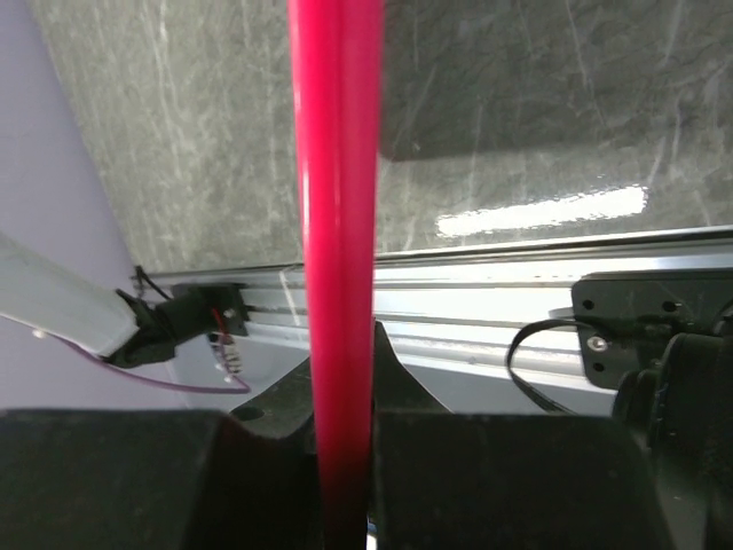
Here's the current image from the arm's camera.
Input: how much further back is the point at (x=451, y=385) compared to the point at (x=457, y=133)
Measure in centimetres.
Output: 8.1
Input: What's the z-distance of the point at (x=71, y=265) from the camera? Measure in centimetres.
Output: 76.4
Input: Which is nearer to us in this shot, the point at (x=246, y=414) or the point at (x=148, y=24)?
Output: point at (x=246, y=414)
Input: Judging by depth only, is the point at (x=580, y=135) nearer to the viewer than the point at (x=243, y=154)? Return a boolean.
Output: true
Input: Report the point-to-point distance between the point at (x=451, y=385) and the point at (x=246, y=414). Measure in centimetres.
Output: 31.2
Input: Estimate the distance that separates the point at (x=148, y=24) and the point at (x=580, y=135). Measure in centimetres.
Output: 47.8
